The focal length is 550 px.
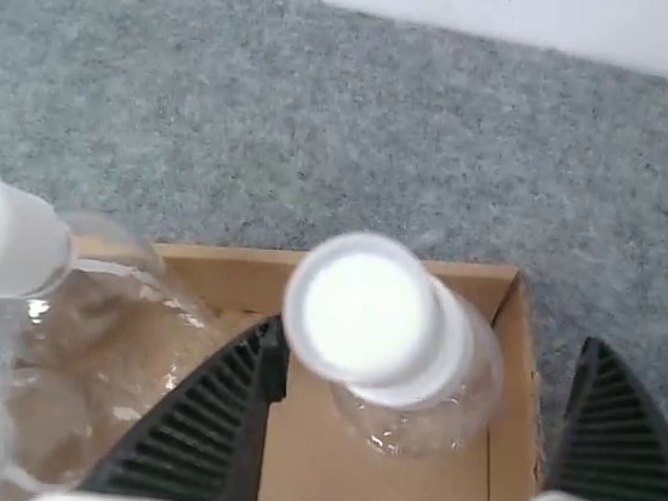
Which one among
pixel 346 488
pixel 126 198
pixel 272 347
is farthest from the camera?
pixel 126 198

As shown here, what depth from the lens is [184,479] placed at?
8.8 cm

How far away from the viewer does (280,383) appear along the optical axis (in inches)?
4.82

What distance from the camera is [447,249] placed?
0.234 meters

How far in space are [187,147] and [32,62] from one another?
0.115 m

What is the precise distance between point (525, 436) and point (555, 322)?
7.2 centimetres

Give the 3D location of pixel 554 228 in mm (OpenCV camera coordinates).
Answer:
(96, -9, 234)

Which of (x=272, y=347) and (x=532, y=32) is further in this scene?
(x=532, y=32)

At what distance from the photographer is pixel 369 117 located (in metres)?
0.272

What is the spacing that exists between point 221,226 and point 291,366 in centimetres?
7.5

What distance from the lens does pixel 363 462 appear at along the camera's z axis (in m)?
0.196

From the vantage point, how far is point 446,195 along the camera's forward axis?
0.246m

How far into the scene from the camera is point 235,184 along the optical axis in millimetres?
259

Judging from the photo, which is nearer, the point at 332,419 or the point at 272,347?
the point at 272,347

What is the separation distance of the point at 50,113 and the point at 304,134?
13.4 centimetres

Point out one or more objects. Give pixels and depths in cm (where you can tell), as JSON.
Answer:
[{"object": "capped bottle", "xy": [367, 312]}, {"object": "box", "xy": [508, 352], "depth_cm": 17.6}]

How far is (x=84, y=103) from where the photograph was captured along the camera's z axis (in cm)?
29.1

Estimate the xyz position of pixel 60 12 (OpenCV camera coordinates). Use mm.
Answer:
(-161, -140, 327)
